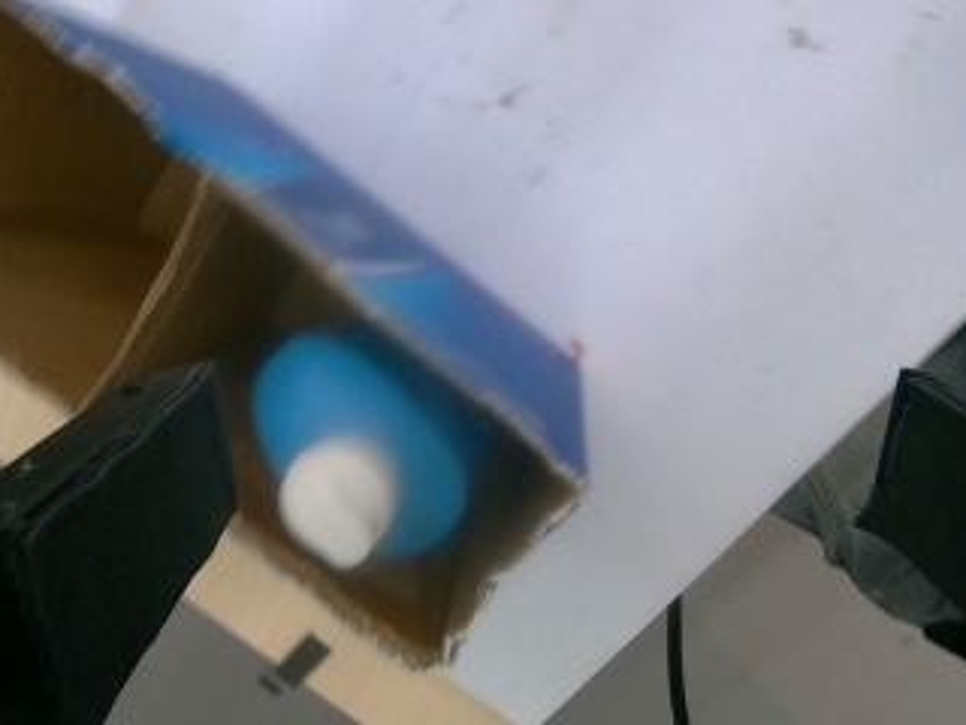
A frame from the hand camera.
gripper opening for the bottle = 8.6 centimetres
the bottle camera depth = 18.9 centimetres
